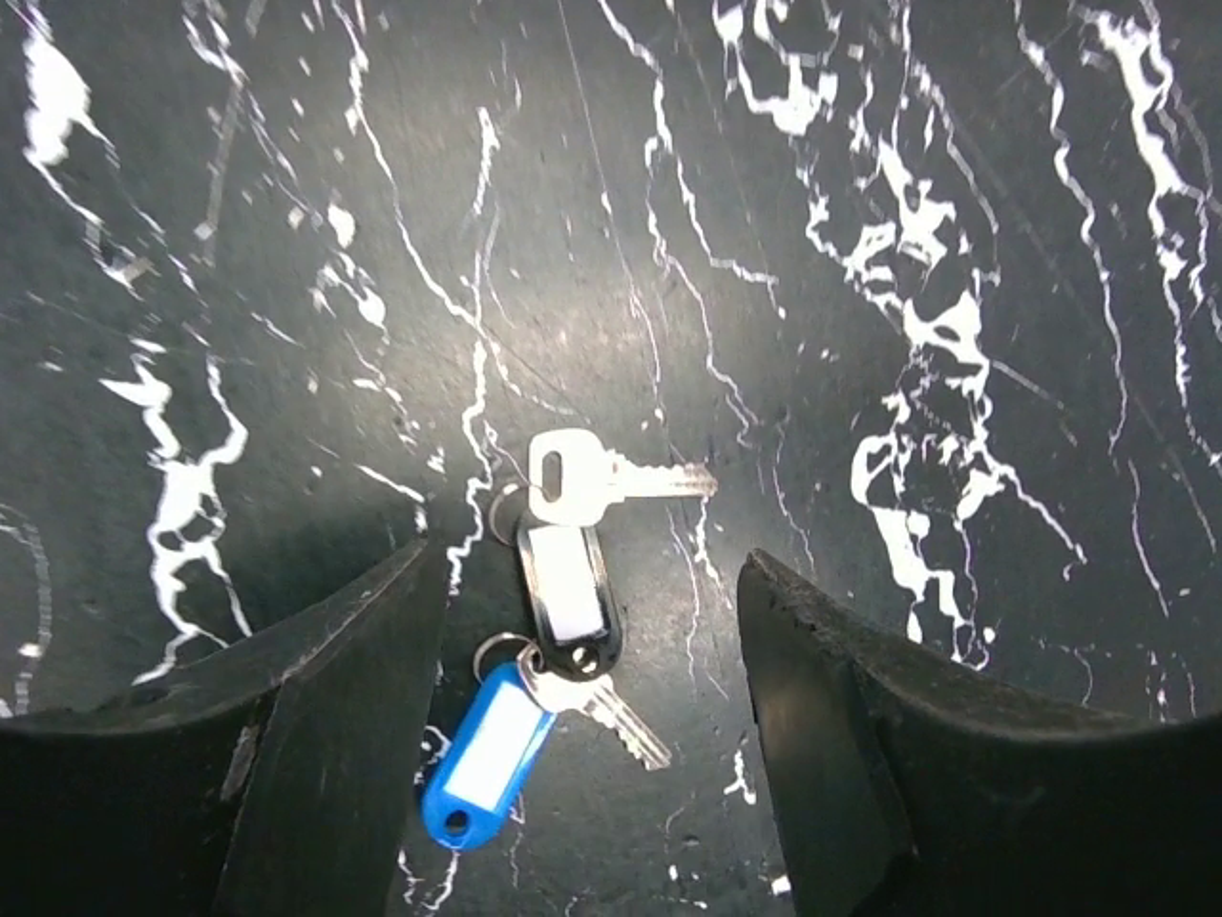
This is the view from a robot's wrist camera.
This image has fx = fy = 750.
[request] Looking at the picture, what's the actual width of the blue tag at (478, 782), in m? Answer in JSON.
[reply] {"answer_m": 0.021}
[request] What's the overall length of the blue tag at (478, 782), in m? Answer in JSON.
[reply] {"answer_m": 0.043}
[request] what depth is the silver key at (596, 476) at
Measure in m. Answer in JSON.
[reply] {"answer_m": 0.201}
